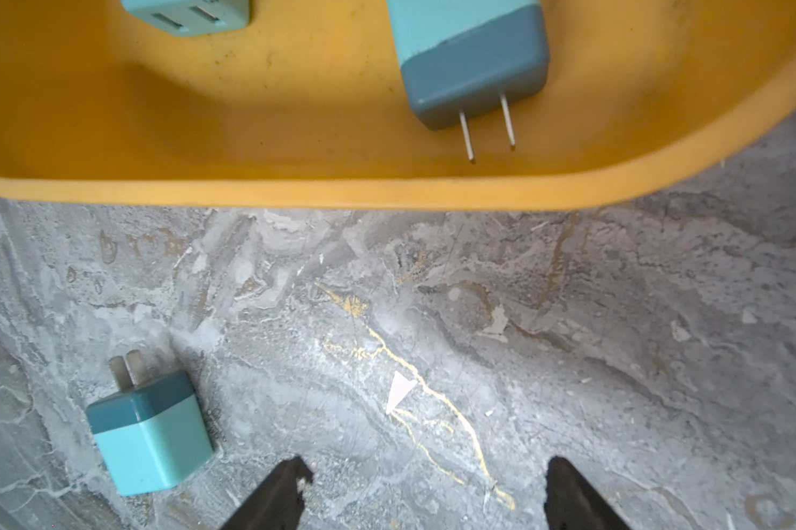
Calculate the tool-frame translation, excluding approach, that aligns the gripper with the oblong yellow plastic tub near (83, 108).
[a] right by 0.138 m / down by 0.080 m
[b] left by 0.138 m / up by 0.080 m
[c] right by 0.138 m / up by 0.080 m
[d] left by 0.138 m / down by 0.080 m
b
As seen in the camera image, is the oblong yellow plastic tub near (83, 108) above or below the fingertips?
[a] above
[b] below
a
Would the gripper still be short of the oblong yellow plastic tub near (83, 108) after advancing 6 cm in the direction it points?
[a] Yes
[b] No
a
